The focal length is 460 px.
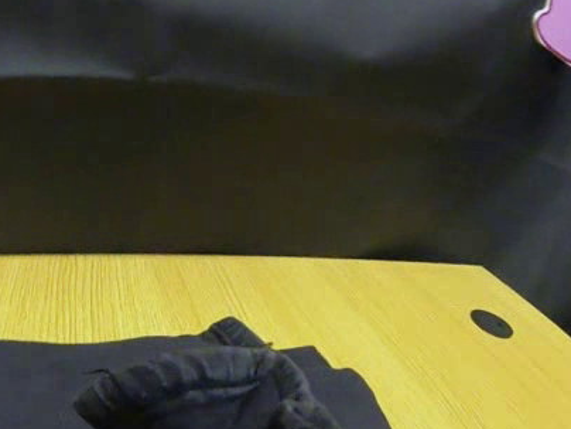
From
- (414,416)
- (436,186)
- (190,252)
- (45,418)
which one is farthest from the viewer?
(436,186)

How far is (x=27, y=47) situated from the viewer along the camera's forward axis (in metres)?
0.28

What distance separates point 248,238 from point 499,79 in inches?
14.06

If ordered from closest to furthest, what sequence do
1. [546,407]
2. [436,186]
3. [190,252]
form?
1. [546,407]
2. [190,252]
3. [436,186]

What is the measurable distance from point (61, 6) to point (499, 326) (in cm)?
51.1

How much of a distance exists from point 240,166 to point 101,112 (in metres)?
0.13

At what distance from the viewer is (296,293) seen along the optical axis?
1.311 ft

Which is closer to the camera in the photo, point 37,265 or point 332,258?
point 37,265

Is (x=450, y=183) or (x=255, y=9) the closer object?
(x=255, y=9)

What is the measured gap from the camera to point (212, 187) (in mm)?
397

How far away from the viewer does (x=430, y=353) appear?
348 millimetres

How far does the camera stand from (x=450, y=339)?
1.245ft

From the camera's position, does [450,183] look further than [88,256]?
Yes

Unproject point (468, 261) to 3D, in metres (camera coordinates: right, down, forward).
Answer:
(0.250, 0.057, 0.580)

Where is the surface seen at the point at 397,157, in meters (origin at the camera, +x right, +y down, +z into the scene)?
(0.115, -0.068, 0.450)

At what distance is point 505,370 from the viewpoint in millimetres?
355

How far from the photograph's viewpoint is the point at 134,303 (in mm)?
333

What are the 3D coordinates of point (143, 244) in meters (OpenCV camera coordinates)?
(-0.128, 0.028, 0.395)

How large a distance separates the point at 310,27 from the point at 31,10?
218 mm

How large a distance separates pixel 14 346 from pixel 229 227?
0.767ft

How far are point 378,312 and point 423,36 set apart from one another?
0.30 m

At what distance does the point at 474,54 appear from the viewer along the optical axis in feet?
1.41

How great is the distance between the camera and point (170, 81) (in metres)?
0.34
